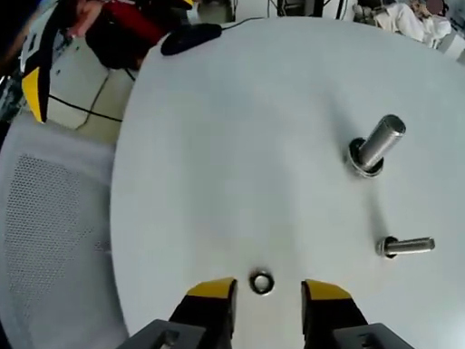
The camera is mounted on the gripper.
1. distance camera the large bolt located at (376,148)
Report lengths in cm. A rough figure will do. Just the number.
12
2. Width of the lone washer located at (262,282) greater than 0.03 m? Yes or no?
no
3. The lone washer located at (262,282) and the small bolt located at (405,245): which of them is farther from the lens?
lone washer
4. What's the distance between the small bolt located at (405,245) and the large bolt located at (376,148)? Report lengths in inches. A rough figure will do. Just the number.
3
